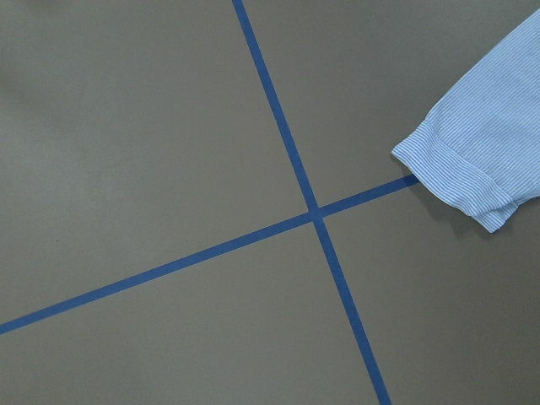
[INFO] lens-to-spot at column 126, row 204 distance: 408 millimetres.
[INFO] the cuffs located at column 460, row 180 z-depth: 356 millimetres.
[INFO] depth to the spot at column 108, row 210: 411 millimetres.
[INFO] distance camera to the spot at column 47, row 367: 401 millimetres.
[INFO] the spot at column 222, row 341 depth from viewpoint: 378 millimetres.
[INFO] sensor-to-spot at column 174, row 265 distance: 393 millimetres.
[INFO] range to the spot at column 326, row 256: 373 millimetres.
